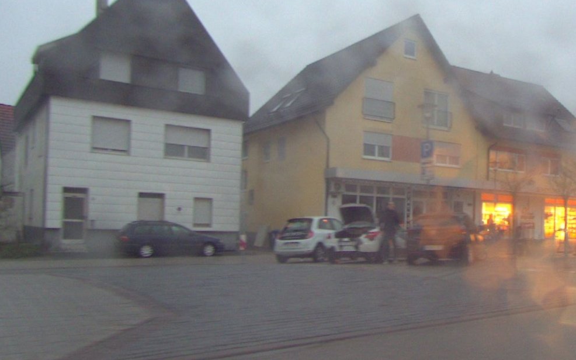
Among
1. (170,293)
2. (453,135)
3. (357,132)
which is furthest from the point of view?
(453,135)

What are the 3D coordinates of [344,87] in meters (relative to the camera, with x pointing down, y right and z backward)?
(-4.70, 3.07, -30.72)

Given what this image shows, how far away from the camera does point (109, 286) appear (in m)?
8.98

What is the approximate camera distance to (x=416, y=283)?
973cm

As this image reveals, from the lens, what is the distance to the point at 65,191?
2598 cm

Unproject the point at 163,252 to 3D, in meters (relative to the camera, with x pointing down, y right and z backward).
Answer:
(2.87, -4.99, -24.11)

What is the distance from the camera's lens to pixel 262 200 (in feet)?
120

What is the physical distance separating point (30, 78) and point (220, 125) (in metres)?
8.83

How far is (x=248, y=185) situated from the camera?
3796cm

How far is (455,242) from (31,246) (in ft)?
56.2

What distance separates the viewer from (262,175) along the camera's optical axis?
36.9 metres

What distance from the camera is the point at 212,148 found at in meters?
28.8

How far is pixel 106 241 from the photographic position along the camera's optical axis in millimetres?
26464

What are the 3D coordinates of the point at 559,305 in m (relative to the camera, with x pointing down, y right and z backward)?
(1.81, 4.07, -8.14)

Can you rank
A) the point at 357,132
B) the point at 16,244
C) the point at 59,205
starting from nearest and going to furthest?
the point at 16,244, the point at 59,205, the point at 357,132

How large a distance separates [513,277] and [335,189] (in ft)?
64.2

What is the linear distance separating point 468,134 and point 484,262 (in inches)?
849

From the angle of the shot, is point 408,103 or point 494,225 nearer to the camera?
point 408,103

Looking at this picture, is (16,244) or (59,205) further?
(59,205)

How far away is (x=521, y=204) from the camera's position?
3639 cm

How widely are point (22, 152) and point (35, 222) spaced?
7784mm

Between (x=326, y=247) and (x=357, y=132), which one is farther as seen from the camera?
(x=357, y=132)

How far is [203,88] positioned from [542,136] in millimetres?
22558
